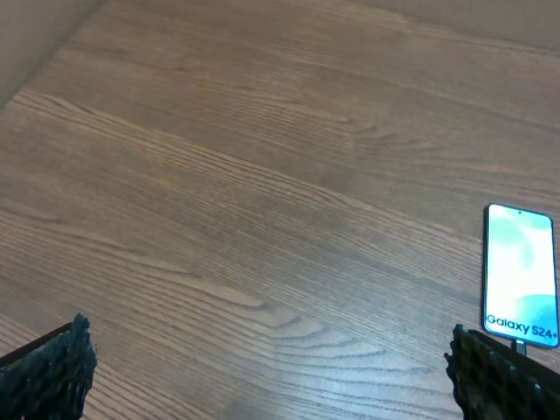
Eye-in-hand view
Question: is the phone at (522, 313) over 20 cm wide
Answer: No.

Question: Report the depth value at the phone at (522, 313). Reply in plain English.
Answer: The phone at (522, 313) is at a depth of 40.0 cm.

